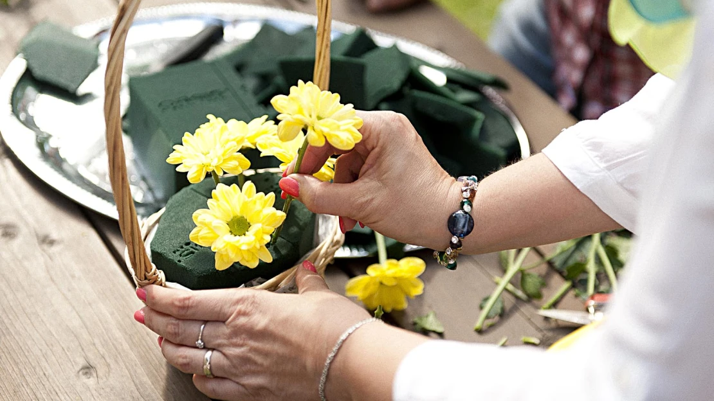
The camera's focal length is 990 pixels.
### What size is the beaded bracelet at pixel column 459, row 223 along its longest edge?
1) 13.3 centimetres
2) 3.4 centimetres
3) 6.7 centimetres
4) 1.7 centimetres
3

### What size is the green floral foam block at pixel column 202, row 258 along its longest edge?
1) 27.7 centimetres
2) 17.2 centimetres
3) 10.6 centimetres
3

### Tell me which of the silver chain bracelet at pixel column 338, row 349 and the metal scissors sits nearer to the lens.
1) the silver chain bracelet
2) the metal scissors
1

